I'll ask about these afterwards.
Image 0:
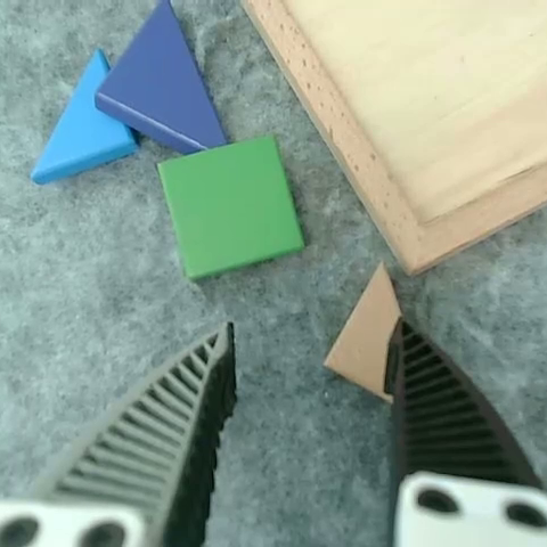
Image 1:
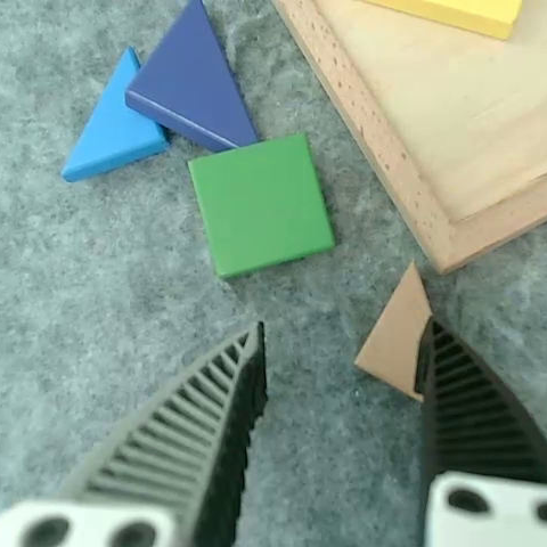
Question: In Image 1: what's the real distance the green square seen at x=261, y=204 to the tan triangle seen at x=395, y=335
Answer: 4.7 centimetres.

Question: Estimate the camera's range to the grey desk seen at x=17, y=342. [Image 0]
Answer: 14.3 centimetres.

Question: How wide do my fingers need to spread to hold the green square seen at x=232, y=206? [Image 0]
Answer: 3.0 centimetres.

